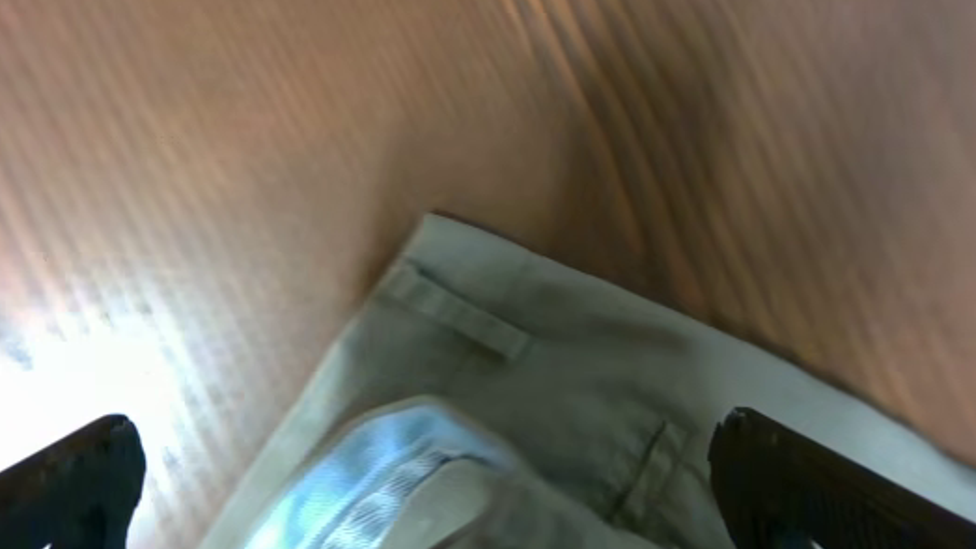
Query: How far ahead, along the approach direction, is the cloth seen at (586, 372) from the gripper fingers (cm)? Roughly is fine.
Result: The approach depth from the fingertips to the cloth seen at (586, 372) is about 10 cm.
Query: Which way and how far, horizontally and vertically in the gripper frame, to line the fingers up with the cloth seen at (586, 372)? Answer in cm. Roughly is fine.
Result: The alignment correction needed for the cloth seen at (586, 372) in the gripper's own frame is 6 cm right and 6 cm down.
